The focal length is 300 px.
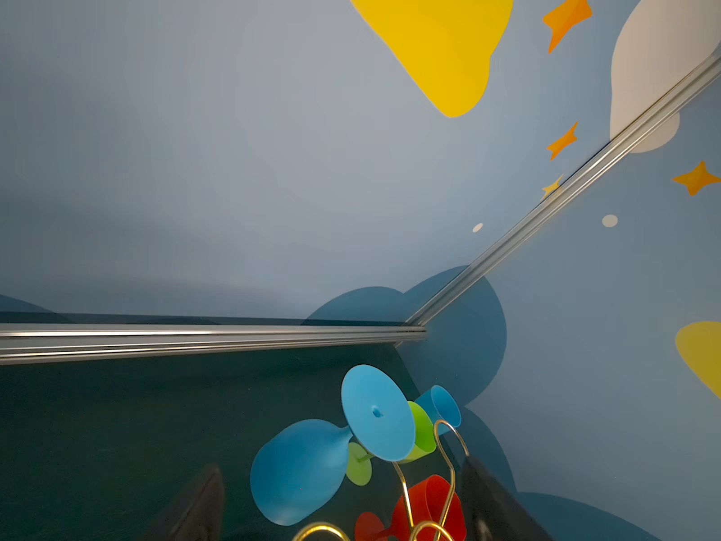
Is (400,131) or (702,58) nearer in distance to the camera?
(400,131)

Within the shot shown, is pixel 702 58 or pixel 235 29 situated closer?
pixel 235 29

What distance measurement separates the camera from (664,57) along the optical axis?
0.555 m

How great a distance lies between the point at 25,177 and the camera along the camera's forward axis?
0.241 metres

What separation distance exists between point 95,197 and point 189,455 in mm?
318

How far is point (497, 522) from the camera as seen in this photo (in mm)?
74

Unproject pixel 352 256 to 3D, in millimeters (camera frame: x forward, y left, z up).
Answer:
(556, 19, 18)

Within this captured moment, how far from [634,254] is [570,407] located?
0.335m

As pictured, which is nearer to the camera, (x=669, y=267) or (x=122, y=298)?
(x=122, y=298)

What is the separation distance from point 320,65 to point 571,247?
0.698 m

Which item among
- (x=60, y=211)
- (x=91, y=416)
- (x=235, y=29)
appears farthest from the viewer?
(x=91, y=416)

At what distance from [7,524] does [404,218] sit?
0.592 meters

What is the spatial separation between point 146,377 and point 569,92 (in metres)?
0.734

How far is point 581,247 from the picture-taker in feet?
2.410

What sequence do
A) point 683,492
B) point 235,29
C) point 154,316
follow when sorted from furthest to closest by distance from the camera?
point 683,492 → point 154,316 → point 235,29

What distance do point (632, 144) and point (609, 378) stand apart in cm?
45.3

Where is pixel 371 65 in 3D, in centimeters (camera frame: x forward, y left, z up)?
(32.0, -0.8, 18.5)

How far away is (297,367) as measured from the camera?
2.004 feet

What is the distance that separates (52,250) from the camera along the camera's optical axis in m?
0.290

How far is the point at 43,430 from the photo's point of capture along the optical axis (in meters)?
0.300

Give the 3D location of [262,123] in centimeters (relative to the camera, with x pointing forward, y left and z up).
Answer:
(30.7, 9.8, 13.2)

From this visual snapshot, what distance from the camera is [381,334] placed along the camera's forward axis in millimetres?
765

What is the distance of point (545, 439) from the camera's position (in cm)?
72.3
